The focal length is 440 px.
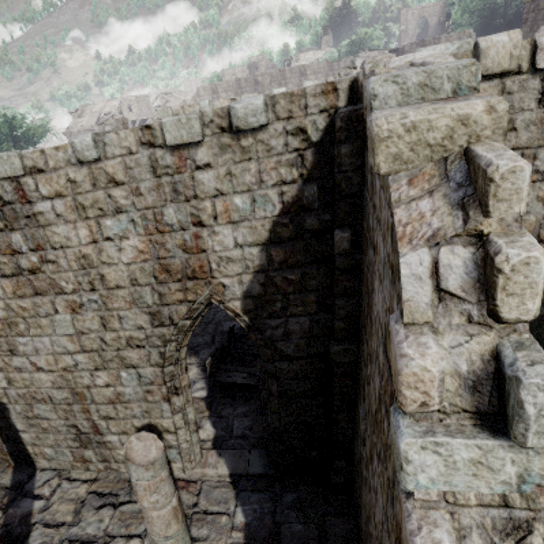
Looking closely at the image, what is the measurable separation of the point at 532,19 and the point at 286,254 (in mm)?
24612

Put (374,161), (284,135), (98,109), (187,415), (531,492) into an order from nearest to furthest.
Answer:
(531,492) < (374,161) < (284,135) < (187,415) < (98,109)

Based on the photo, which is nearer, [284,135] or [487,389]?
[487,389]

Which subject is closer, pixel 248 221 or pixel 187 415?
pixel 248 221

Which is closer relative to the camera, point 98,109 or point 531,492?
point 531,492

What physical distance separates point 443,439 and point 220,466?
7.51 meters

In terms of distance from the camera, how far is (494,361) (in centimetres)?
251

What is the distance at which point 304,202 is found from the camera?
21.8 ft

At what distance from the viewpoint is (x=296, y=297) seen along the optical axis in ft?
23.5

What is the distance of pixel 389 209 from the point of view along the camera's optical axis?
128 inches

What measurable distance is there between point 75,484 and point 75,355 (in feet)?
10.8

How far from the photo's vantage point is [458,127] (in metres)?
3.06

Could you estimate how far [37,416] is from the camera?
8.60 metres

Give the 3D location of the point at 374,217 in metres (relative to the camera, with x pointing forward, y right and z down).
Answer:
(4.71, 0.98, -0.51)

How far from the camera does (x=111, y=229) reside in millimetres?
7002

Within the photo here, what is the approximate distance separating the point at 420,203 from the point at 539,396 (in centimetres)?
129

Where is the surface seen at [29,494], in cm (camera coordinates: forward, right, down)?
(850, -541, 493)

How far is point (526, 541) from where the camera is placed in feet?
7.67

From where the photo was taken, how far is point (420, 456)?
2.37 m

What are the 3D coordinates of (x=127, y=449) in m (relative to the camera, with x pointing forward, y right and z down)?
(5.01, -1.81, 2.21)

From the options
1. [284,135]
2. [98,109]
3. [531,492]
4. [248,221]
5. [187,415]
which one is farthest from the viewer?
[98,109]

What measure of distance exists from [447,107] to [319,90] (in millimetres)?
3419

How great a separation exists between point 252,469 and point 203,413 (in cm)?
249
